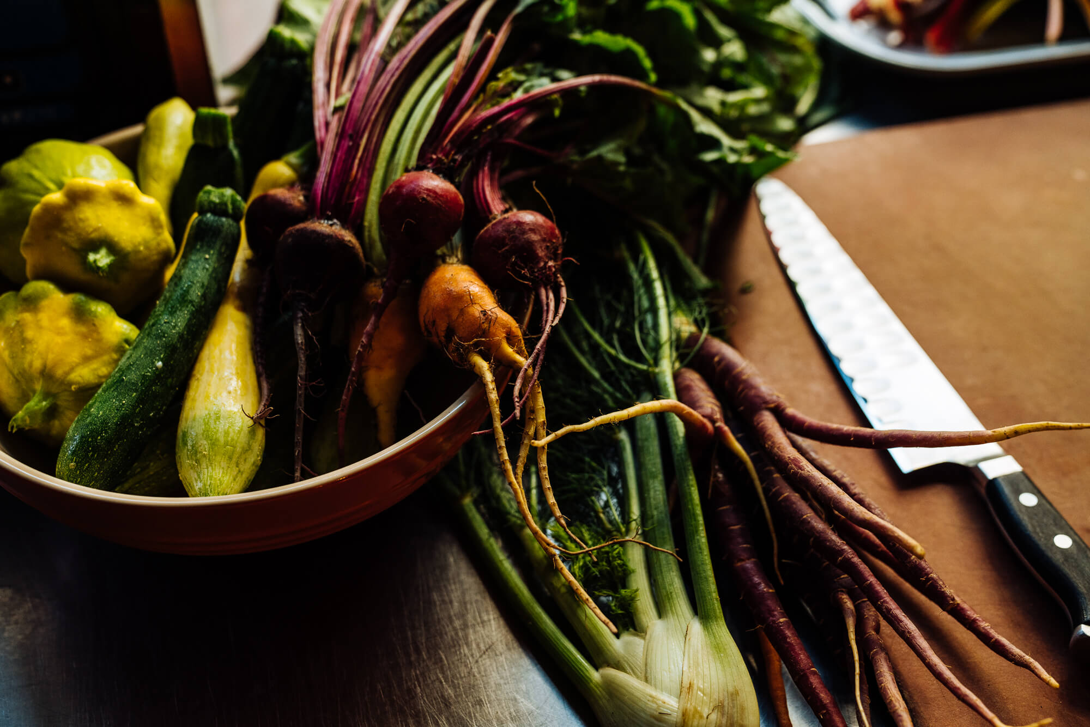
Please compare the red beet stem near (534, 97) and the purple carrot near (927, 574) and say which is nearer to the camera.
purple carrot
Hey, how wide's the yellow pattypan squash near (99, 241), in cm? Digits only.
8.1
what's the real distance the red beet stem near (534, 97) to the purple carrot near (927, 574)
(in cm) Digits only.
34.5
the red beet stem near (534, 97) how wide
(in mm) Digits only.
7
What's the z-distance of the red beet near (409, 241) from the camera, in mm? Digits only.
415
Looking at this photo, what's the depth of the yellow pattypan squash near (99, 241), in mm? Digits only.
423
